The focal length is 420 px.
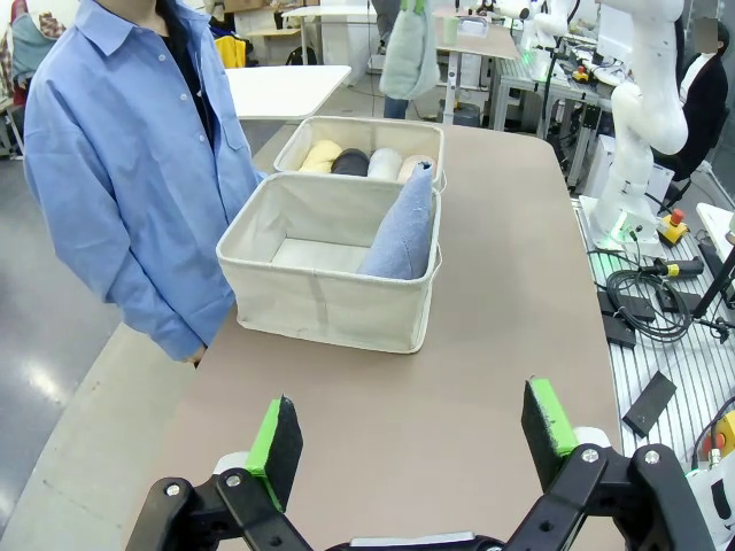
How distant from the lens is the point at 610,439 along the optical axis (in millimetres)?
464

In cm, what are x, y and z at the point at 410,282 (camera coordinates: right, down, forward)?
(5.1, 0.2, 47.4)

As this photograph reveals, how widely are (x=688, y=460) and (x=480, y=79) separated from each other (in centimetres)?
408.0

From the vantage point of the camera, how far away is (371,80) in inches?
171.17

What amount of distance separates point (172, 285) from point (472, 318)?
0.515 meters

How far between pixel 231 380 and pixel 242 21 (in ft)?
15.574

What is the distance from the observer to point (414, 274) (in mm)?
580

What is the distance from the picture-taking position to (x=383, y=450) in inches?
18.59

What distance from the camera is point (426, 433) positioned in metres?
0.488

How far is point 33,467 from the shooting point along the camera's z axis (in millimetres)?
1182

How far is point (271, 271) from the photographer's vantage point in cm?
50.4

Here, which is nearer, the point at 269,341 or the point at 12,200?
the point at 269,341

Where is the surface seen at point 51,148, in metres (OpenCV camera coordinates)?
(-0.442, -0.186, 0.444)

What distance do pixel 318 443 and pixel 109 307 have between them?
72.29 inches

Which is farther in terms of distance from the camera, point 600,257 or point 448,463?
point 600,257

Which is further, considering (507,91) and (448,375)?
(507,91)

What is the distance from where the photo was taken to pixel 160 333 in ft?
2.368
